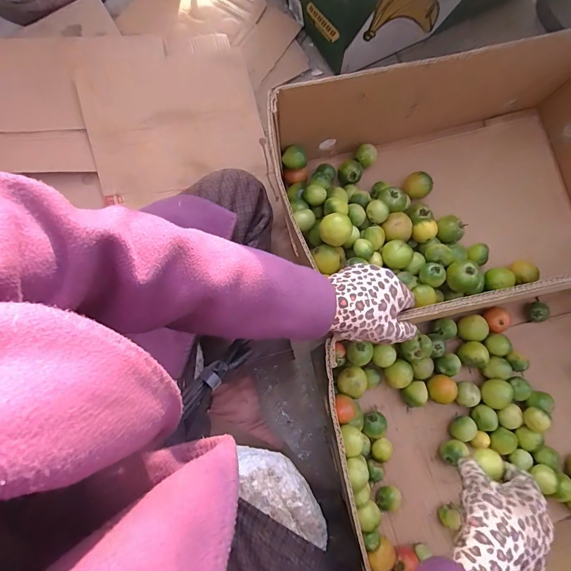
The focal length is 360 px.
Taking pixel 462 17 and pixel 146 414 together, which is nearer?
pixel 146 414

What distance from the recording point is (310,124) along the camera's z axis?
22.29 inches

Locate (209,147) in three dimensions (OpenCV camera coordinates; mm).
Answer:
(-140, -253, 670)

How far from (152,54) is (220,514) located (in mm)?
761

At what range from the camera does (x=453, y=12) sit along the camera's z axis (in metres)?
0.73

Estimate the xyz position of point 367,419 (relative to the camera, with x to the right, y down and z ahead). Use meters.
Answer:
(0.123, 0.200, 0.545)

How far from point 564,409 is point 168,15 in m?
1.02

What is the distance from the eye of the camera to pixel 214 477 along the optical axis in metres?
0.21

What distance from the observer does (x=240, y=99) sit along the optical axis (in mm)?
691

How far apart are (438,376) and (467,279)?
157 mm

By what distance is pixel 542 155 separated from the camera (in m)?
0.68

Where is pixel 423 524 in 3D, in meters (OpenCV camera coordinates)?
(0.200, 0.347, 0.530)

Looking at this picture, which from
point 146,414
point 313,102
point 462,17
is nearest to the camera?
point 146,414

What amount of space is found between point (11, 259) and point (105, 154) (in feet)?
1.76

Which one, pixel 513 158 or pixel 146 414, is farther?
pixel 513 158

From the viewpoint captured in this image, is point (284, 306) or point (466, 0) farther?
point (466, 0)

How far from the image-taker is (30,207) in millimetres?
226

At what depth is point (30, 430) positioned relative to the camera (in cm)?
12.7

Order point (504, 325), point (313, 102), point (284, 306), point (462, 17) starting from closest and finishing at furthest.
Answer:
point (284, 306), point (313, 102), point (504, 325), point (462, 17)

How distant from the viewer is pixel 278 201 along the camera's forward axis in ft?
2.10

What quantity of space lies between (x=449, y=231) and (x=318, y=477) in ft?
1.46

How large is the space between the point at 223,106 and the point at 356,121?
0.858 ft

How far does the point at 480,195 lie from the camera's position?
0.70m
